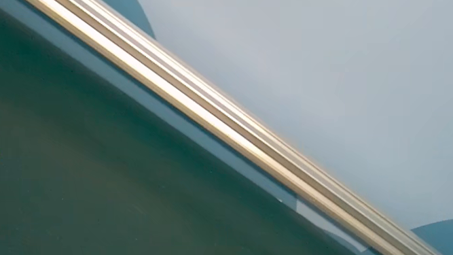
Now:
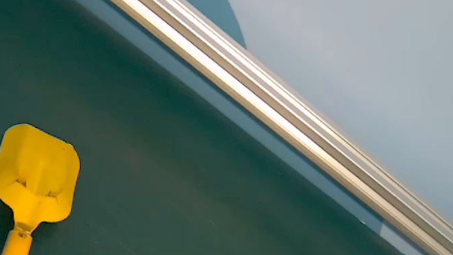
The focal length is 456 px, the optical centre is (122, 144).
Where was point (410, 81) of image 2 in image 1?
[304, 61]
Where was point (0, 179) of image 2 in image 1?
out of view
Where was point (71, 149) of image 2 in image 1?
out of view
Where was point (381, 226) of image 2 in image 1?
[296, 202]
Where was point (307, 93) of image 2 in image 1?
[217, 79]
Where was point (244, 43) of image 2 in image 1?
[154, 34]
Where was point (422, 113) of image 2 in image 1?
[318, 90]
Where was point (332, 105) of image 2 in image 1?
[240, 89]
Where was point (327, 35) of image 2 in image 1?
[227, 22]
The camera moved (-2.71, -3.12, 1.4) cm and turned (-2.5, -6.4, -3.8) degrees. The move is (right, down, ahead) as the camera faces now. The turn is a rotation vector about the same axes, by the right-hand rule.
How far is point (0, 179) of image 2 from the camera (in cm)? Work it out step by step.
Match in image 1: out of view, so can't triangulate
Depth ≈ 33.4 cm
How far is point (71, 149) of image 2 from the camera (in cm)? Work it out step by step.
Match in image 1: out of view, so can't triangulate
Depth ≈ 38.2 cm
